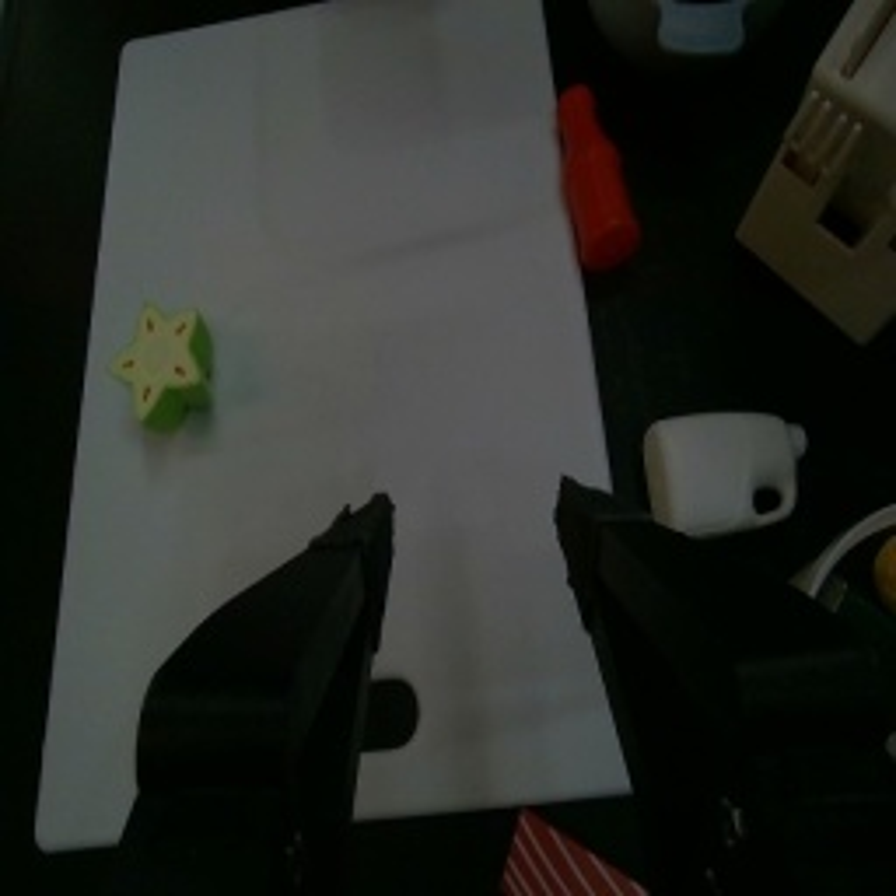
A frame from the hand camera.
depth reading for the knife block (centimeters) = 24.6
physical length of the white cup (centimeters) = 6.4
estimated 3D distance, the white cup at (719, 456) to the knife block at (834, 194) (centimeters) = 10.5
